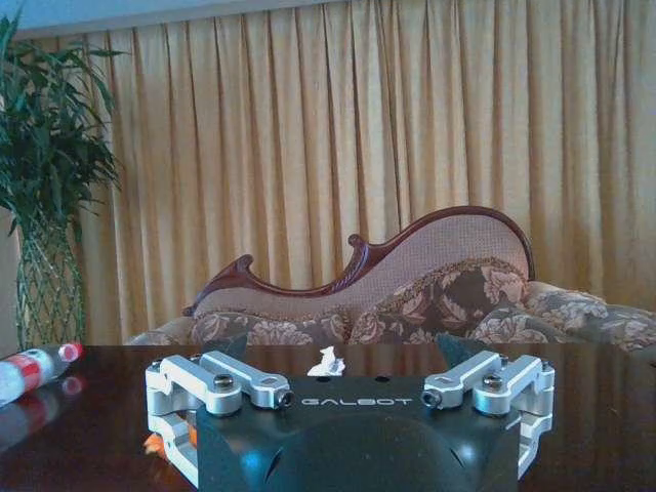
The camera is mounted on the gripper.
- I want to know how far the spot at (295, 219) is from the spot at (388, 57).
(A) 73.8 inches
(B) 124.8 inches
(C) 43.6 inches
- C
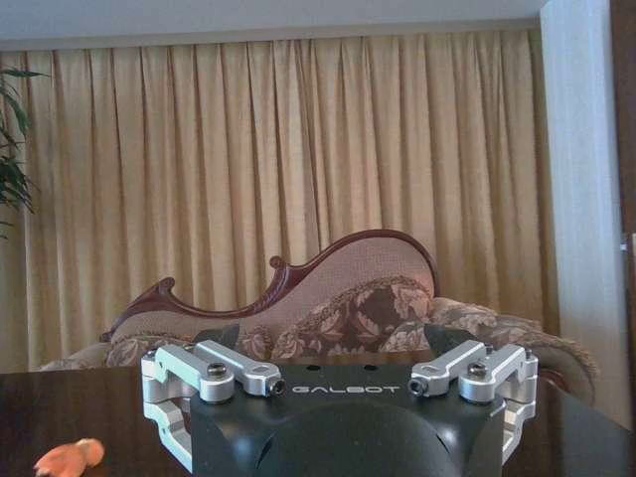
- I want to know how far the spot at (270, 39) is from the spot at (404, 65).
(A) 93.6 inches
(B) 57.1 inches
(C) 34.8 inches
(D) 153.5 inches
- C
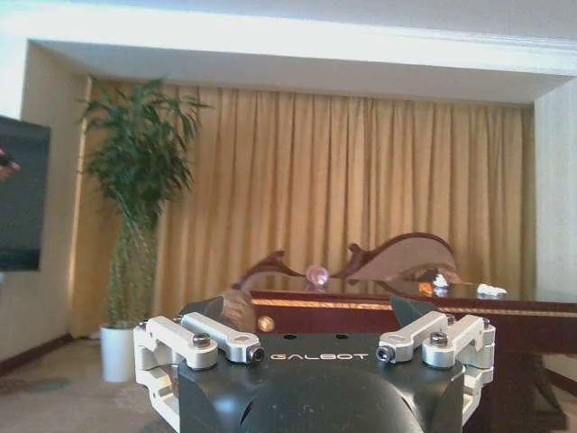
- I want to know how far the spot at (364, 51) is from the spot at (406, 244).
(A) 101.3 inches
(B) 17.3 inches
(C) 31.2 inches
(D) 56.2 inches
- D
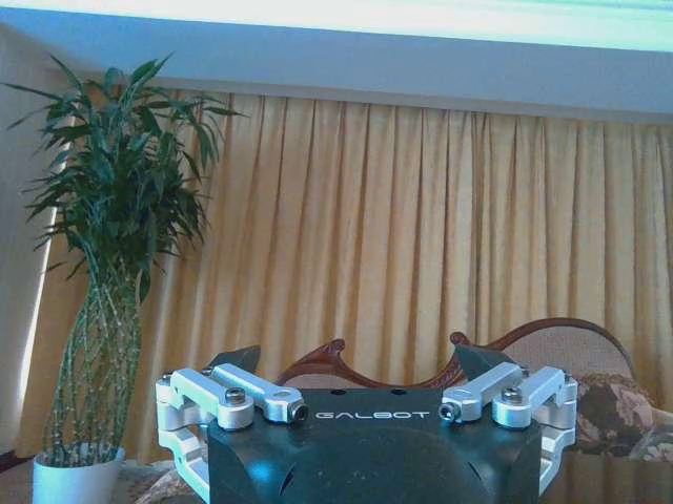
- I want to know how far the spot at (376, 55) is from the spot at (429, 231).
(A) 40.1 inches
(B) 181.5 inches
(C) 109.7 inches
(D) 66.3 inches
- A
